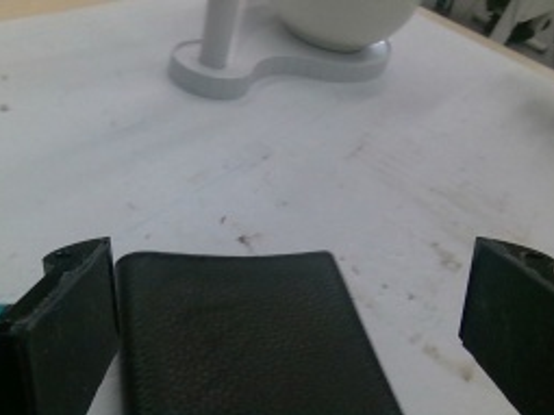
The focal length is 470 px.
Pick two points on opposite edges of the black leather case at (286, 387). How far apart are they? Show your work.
Real size ≈ 9.1 cm
Edges: (123, 389), (386, 386)
Size in pixels = √((386 − 123)² + (389 − 386)²) = 263 px
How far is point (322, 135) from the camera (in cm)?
32.4
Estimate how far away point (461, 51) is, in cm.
53.0
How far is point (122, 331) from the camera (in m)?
0.164
